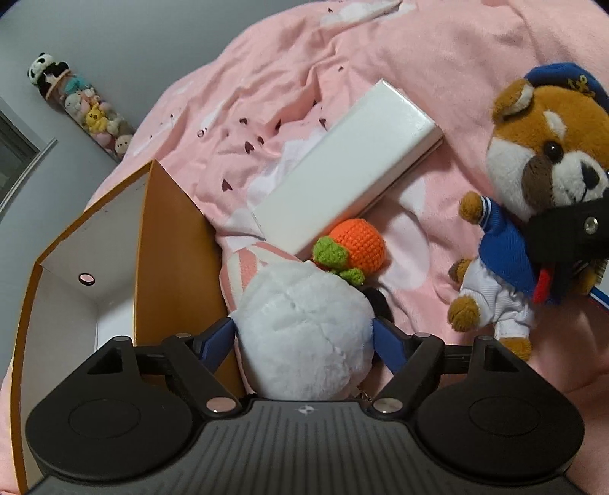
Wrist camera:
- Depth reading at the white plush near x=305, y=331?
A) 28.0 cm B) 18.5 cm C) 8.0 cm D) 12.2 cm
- D
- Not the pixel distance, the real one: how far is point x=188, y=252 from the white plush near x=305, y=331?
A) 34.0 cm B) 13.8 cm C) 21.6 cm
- B
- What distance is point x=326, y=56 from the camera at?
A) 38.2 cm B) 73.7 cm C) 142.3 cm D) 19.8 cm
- A
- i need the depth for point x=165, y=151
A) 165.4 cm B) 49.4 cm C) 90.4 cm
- B
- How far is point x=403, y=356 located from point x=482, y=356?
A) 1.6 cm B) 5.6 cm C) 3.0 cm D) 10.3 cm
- C
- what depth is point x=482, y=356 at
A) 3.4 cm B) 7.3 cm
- B
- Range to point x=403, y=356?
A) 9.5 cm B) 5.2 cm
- A
